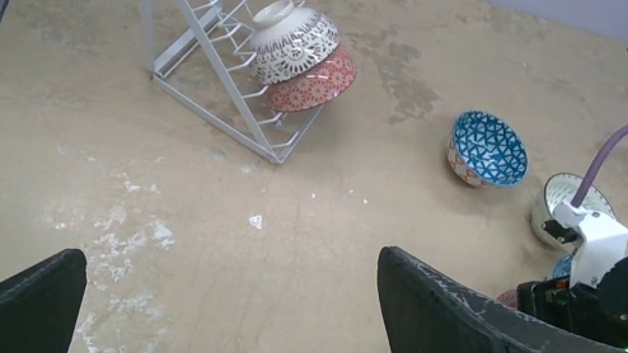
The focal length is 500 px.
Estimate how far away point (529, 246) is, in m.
0.680
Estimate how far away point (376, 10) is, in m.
0.825
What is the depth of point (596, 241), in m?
0.414
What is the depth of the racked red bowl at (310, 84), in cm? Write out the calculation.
Physical span ~ 10.5 cm
Edge pixels: (272, 110), (352, 62)
Apparent span = sqrt((352 - 272)**2 + (110 - 62)**2) = 93 px
Depth = focal length * physical span / apparent span = 500 * 10.5 / 93 = 56.5 cm
